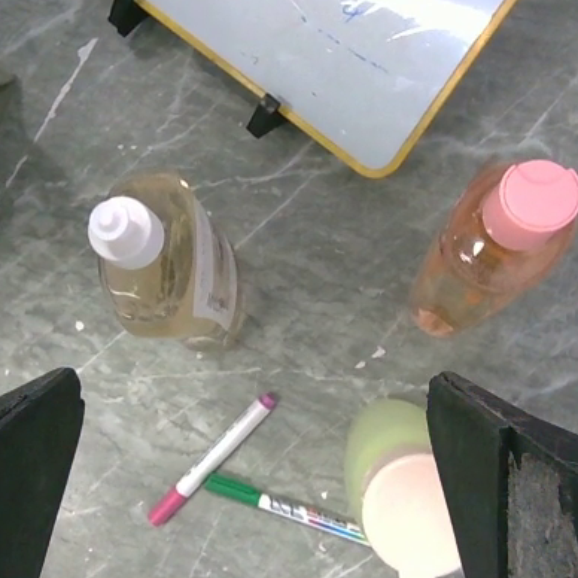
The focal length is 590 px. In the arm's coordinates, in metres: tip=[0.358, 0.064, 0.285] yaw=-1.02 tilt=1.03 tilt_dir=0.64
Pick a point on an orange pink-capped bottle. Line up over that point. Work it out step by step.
Orange pink-capped bottle: pixel (508, 233)
Spot straight below the gripper: (324, 387)
Offset right in the picture ≈ 0.084 m
Offset up in the picture ≈ 0.059 m
Picture right, in the arm's axes = (cos(yaw), sin(yaw)) = (cos(-1.02), sin(-1.02)) = (0.523, -0.852)
Picture up, in the arm's axes = (-sin(yaw), cos(yaw)) = (0.852, 0.523)
Move = offset right * picture right + offset up * picture up = 0.084 * (0.523, -0.852) + 0.059 * (0.852, 0.523) = (0.094, -0.041) m
New position = tip + move = (0.358, 0.064) + (0.094, -0.041) = (0.452, 0.023) m
Distance to move = sqrt(0.094^2 + (-0.041)^2) = 0.103 m
Lined up before the move (within 0.02 m)? 0.103 >= 0.02, so no
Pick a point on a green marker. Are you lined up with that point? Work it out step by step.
Green marker: pixel (221, 484)
Spot straight below the gripper: (324, 387)
Offset right in the picture ≈ -0.072 m
Offset up in the picture ≈ -0.068 m
Picture right, in the arm's axes = (cos(yaw), sin(yaw)) = (cos(-1.02), sin(-1.02)) = (0.523, -0.852)
Picture up, in the arm's axes = (-sin(yaw), cos(yaw)) = (0.852, 0.523)
Move = offset right * picture right + offset up * picture up = -0.072 * (0.523, -0.852) + (-0.068) * (0.852, 0.523) = (-0.096, 0.026) m
New position = tip + move = (0.358, 0.064) + (-0.096, 0.026) = (0.262, 0.090) m
Distance to move = sqrt((-0.096)^2 + 0.026^2) = 0.099 m
Lined up (within 0.02 m)? 0.099 >= 0.02, so no
